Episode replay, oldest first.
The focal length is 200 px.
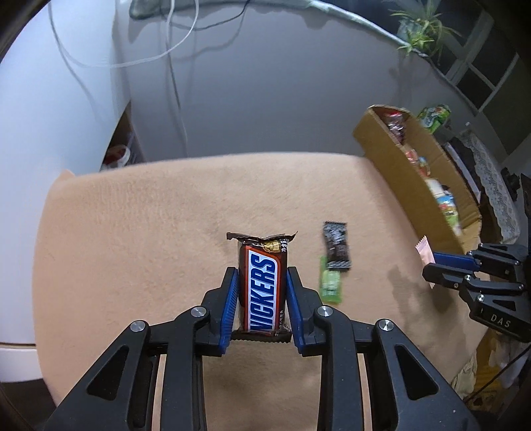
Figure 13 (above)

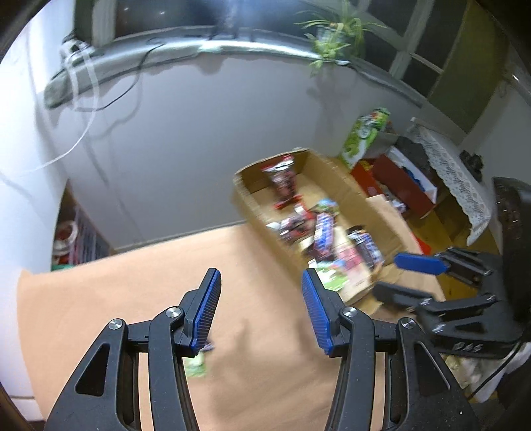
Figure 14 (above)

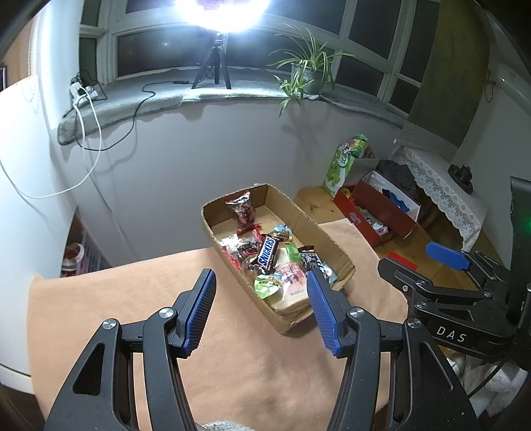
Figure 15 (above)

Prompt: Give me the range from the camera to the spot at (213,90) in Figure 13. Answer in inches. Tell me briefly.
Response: Somewhere near 19.3 inches.

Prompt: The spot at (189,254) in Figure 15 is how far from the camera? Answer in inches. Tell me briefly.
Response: Its depth is about 14.3 inches.

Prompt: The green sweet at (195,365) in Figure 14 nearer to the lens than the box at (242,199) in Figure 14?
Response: yes

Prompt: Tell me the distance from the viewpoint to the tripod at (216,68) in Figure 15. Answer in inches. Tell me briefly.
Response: 20.9 inches.

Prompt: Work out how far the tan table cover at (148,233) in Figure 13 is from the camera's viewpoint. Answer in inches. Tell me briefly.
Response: Looks like 6.7 inches.

